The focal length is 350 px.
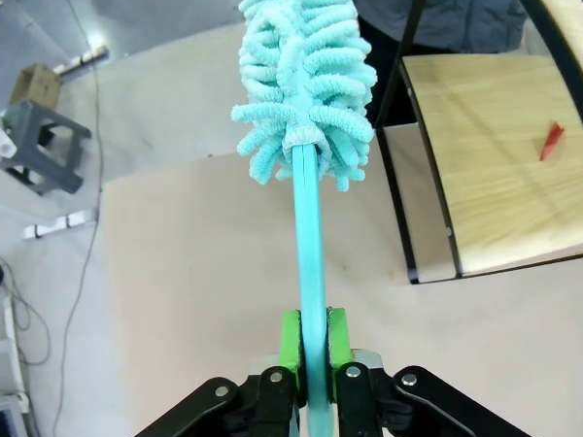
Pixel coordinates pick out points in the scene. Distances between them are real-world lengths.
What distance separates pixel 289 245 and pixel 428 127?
0.221 metres

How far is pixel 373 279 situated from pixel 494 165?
7.94 inches

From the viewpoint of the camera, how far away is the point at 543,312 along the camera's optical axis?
0.378 meters

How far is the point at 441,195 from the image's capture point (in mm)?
267

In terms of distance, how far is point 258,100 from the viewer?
0.442ft

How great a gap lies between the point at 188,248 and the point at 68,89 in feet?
5.964

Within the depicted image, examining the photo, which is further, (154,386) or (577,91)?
(154,386)

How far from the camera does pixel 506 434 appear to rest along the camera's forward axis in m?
0.066

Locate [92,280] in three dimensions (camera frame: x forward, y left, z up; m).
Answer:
(1.359, 0.868, -0.264)

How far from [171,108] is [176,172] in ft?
3.995

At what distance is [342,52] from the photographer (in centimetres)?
12.9

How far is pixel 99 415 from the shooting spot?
1220 mm

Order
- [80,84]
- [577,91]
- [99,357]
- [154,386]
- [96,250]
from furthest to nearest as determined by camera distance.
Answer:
[80,84], [96,250], [99,357], [154,386], [577,91]

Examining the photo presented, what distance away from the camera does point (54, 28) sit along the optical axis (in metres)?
1.727

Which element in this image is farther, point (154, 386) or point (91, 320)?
point (91, 320)

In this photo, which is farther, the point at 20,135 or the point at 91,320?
the point at 91,320

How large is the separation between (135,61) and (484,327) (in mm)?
1886

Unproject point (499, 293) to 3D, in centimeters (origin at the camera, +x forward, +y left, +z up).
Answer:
(39.0, -26.7, -9.4)

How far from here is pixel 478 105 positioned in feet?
0.905

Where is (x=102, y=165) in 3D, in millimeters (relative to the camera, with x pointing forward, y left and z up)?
(1489, 888, 254)

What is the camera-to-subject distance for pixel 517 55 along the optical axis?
285 millimetres

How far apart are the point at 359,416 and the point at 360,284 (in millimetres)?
334

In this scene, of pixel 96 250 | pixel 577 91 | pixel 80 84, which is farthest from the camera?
pixel 80 84
